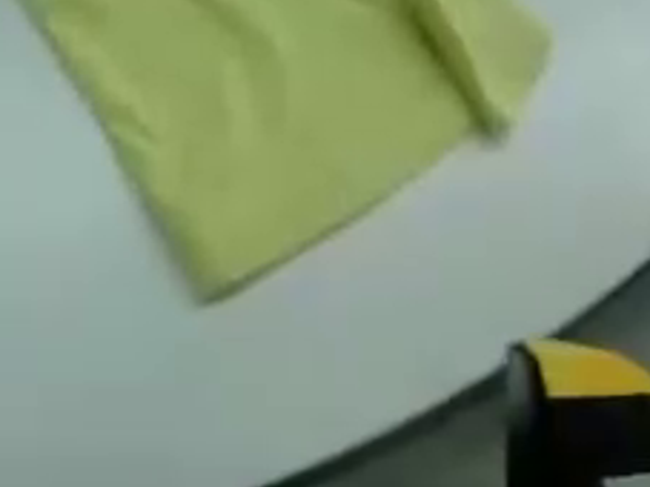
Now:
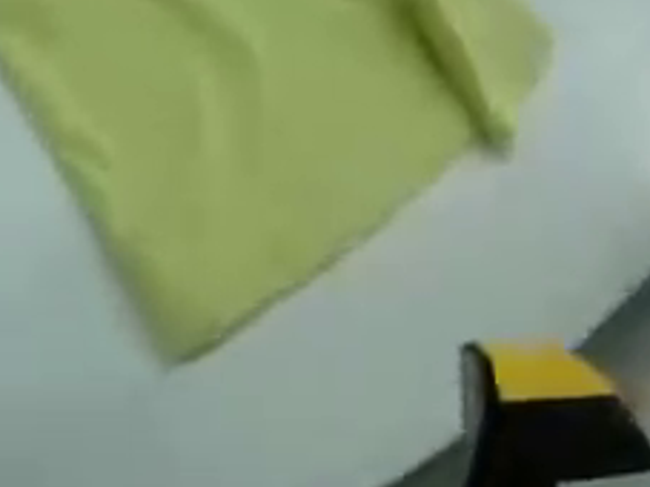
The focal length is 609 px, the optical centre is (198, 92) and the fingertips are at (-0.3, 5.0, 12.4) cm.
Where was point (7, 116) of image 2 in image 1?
[64, 96]
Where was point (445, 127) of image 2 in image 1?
[445, 116]
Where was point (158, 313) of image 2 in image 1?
[190, 261]
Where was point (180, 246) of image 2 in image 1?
[211, 208]
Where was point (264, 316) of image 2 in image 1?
[283, 268]
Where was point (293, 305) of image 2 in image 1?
[308, 260]
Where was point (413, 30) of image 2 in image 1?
[419, 30]
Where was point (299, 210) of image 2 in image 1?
[314, 182]
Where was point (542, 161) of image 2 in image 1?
[539, 149]
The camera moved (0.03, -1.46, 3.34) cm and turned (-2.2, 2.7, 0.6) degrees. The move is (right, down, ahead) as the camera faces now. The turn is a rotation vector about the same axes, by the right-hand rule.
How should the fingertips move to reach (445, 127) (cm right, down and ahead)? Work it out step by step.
In image 1: (445, 116)
Lens distortion: large, but it has little effect on this depth
Without the rotation = (445, 116) rotated by (2.2, -2.7, -0.6) degrees = (412, 90)
Parallax in y = 90 - 127 = -37 px
Pixels from centre = 90 - 92 = -2 px
Depth = (focal length * move down - pixels from centre * move ahead) / parallax = (609 * (-1.46) - (-2) * 3.34) / (-37) = (-889.14 - (-6.68)) / (-37) = -882.46 / (-37) = 23.9 cm
Right of the camera ~ 10.2 cm
Down from the camera ~ 1.5 cm
Offset = (right, down, depth) - fingertips = (10.2, 1.5, 23.9) - (-0.3, 5.0, 12.4) = (10.5, -3.5, 11.5) cm
Would the fingertips close on that exact spot? no
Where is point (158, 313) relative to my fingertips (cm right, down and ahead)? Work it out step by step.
In image 1: (190, 261)
Lens distortion: too large to triangulate
Depth ~ 16.6 cm
Right of the camera ~ -1.1 cm
Down from the camera ~ 6.3 cm
Offset = (right, down, depth) - fingertips = (-1.1, 6.3, 16.6) - (-0.3, 5.0, 12.4) = (-0.8, 1.3, 4.2) cm
Would the fingertips close on that exact spot? no
